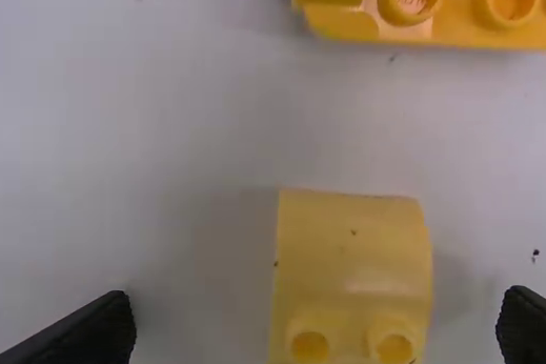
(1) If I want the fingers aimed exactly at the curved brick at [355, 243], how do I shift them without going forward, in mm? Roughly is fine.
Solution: 7 millimetres right, 23 millimetres up
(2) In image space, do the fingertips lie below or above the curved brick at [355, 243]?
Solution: below
